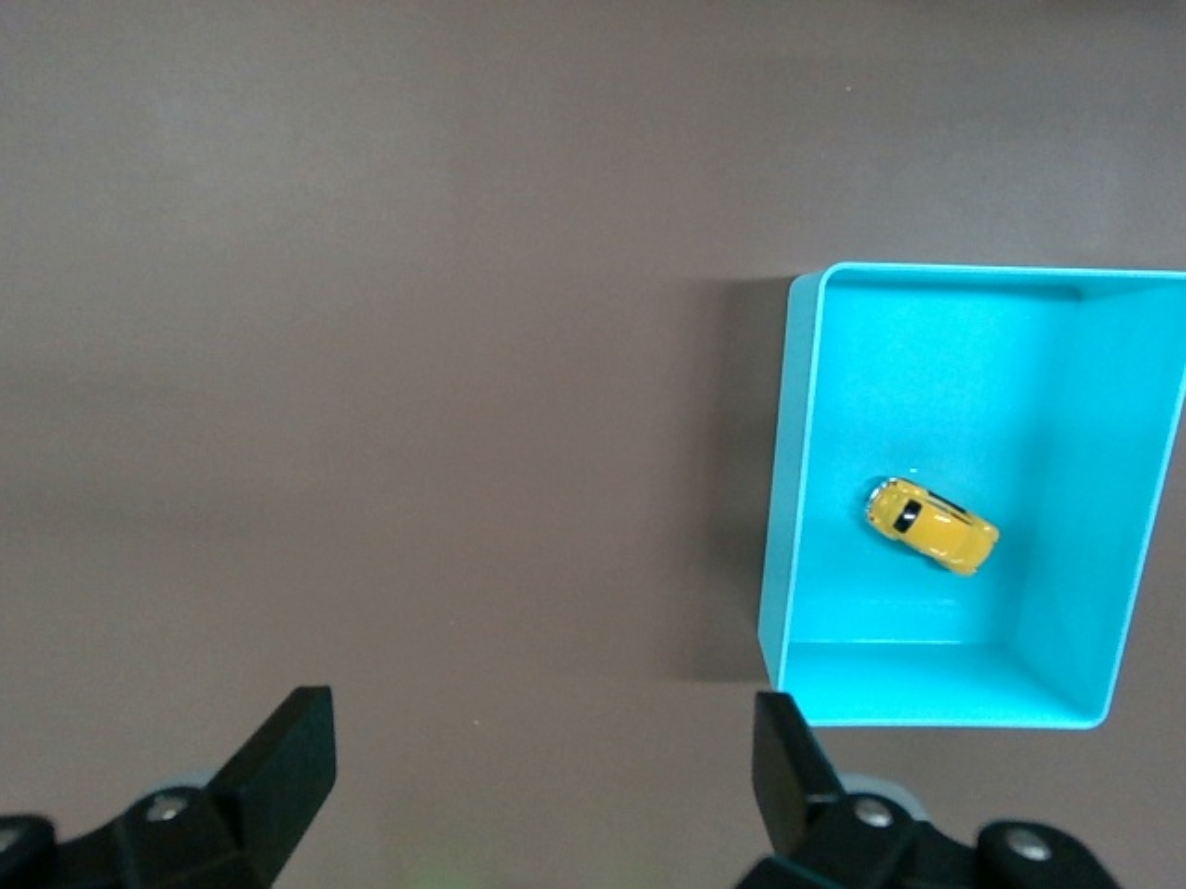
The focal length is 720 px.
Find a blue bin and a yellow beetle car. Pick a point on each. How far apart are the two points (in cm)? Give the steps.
Blue bin: pixel (1014, 389), depth ≈ 55.0 cm
Yellow beetle car: pixel (903, 510), depth ≈ 54.3 cm
Difference in the image plane ≈ 12.9 cm
Depth difference = 55.0 - 54.3 = 0.7 cm
Straight-line distance = √(difference in the image plane² + depth difference²) = √(12.9² + 0.7²) = 12.9 cm
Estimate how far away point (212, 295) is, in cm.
52.7
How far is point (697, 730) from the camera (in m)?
0.624
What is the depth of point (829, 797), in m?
0.112
